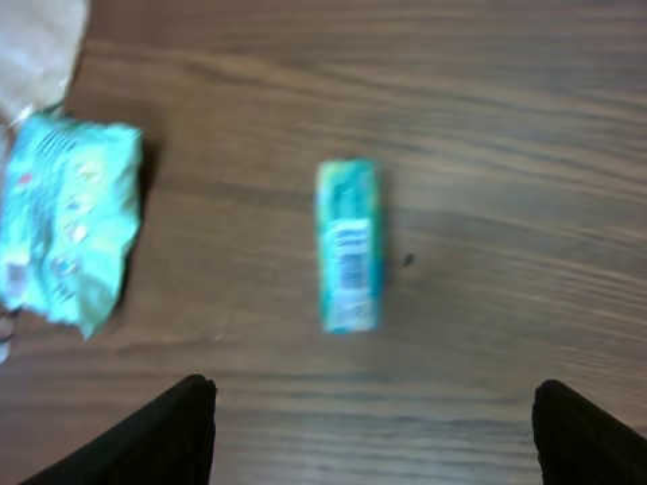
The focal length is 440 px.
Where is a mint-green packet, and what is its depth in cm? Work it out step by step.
Position in the image: (69, 224)
Edge pixels: (55, 322), (83, 122)
Size in pixels = √((83 − 55)² + (322 − 122)²) = 202 px
Physical size ≈ 11.3 cm
Depth = focal length × physical size ÷ size in pixels = 440 × 11.3 ÷ 202 = 24.6 cm
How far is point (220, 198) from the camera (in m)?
0.250
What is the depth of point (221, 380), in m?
0.253
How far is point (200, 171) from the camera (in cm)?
25.2
